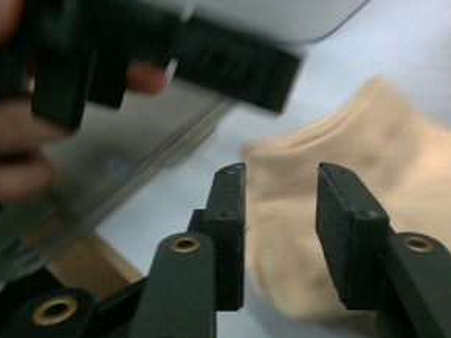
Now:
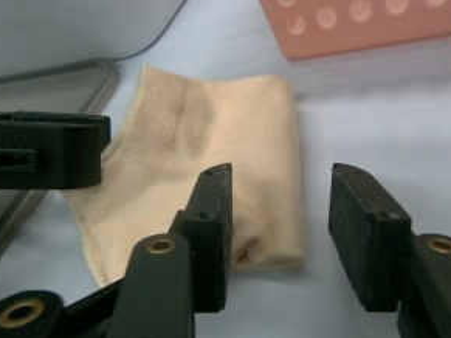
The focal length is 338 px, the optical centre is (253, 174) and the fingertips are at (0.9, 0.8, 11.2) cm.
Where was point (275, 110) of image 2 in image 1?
out of view
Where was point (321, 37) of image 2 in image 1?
out of view
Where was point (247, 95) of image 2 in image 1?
out of view
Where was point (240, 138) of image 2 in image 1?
[442, 196]
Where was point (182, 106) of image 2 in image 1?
[394, 131]
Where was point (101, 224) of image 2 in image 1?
[268, 202]
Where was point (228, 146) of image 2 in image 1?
[424, 196]
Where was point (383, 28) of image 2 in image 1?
out of view
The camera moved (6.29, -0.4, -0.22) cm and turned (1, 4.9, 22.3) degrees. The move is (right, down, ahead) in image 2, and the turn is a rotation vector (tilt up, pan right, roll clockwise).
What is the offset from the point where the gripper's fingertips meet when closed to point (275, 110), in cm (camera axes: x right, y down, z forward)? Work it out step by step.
In image 1: out of view, so can't triangulate
Estimated depth ≈ 12.7 cm
Right of the camera = (x - centre x) * depth / focal length = (275 - 253) * 12.7 / 338 = 0.8 cm
Down from the camera = (y - centre y) * depth / focal length = (110 - 174) * 12.7 / 338 = -2.4 cm
Offset = (right, down, depth) - fingertips = (0.8, -2.4, 12.7) - (0.9, 0.8, 11.2) = (-0.1, -3.2, 1.5) cm
Between the fingers? no
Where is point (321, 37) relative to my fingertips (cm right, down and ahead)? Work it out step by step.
In image 1: out of view, so can't triangulate
Estimated depth ≈ 16.6 cm
Right of the camera = (x - centre x) * depth / focal length = (321 - 253) * 16.6 / 338 = 3.3 cm
Down from the camera = (y - centre y) * depth / focal length = (37 - 174) * 16.6 / 338 = -6.7 cm
Offset = (right, down, depth) - fingertips = (3.3, -6.7, 16.6) - (0.9, 0.8, 11.2) = (2.4, -7.5, 5.4) cm
Between the fingers? no
